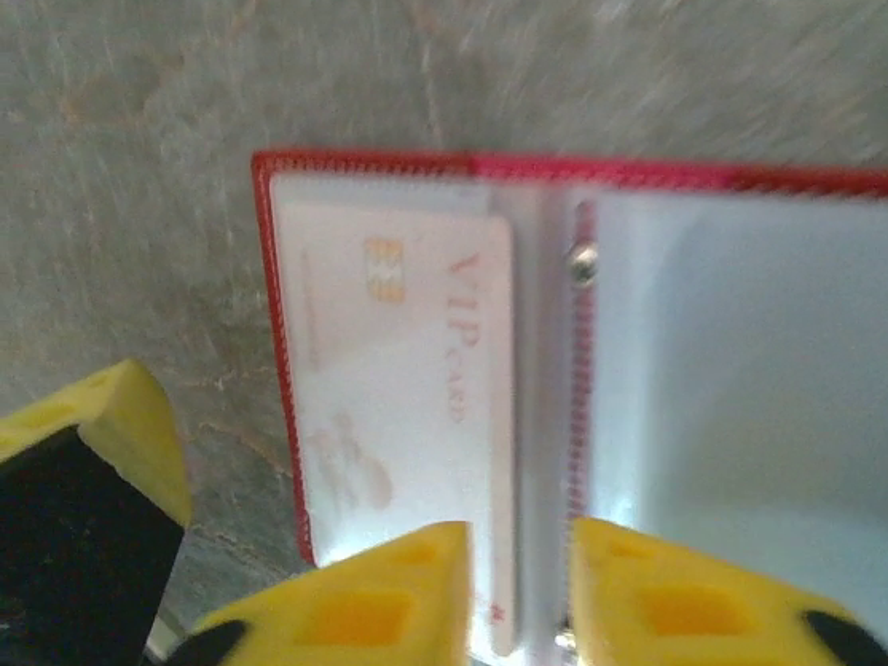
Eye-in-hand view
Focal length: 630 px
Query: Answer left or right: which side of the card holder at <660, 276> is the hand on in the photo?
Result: left
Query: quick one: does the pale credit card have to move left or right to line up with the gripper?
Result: right
